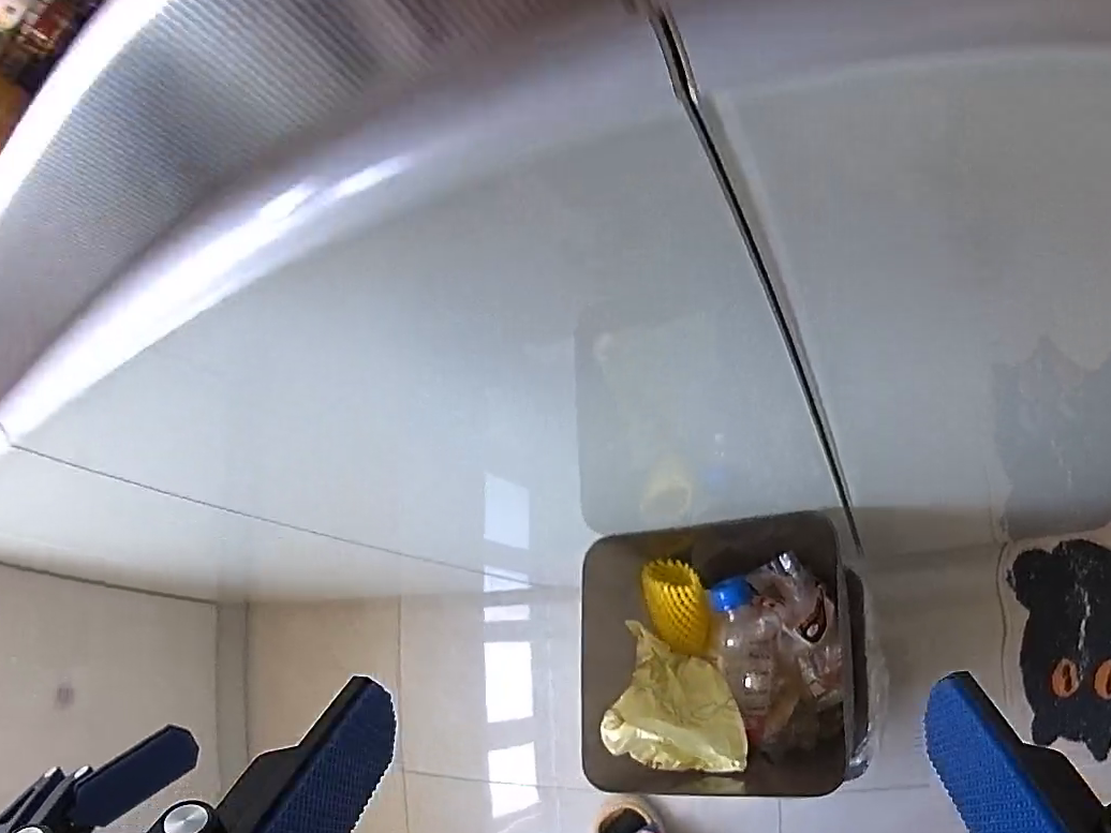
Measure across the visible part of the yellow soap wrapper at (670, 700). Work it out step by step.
Real span ≈ 9.4 cm
Edge pixels: (626, 689), (742, 719)
Apparent span = sqrt((742 - 626)^2 + (719 - 689)^2) = 120 px
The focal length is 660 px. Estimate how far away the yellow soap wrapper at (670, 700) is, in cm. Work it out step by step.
Depth = focal length * real span / apparent span = 660 * 9.4 / 120 = 51.7 cm
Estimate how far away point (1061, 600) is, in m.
0.674
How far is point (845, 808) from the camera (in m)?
0.715
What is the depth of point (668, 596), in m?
0.521
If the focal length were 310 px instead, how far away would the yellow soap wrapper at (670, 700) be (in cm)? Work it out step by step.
Depth = focal length * real span / apparent span = 310 * 9.4 / 120 = 24.3 cm
